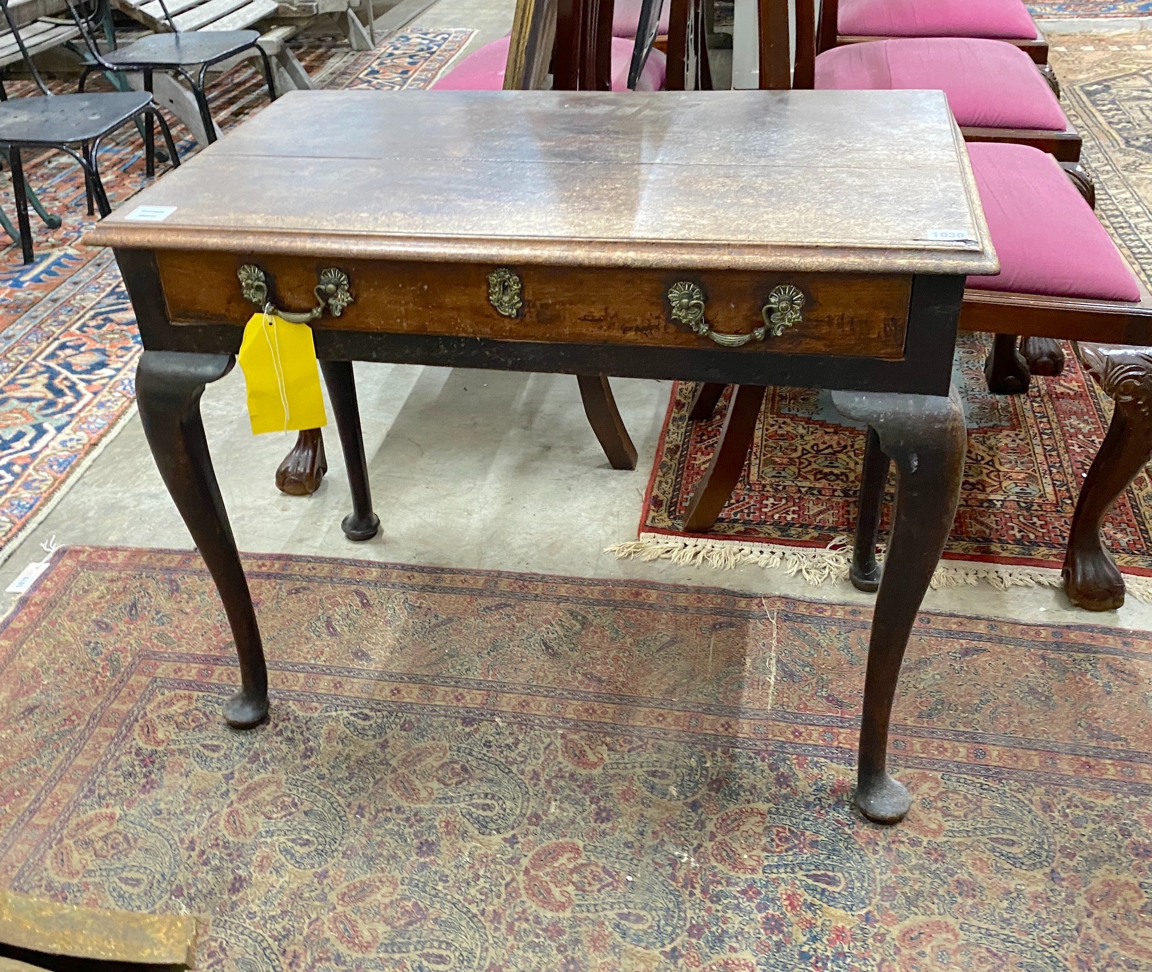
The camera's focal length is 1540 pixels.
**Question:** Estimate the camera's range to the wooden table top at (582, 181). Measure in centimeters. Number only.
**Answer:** 144

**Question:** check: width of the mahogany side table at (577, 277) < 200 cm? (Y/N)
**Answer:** Y

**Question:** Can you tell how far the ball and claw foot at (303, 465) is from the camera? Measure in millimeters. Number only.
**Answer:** 2142

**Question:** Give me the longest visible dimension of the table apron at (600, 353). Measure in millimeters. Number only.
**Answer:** 727

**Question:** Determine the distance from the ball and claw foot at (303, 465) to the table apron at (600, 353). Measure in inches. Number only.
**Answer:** 34

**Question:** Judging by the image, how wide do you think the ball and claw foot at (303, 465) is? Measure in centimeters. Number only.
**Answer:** 6

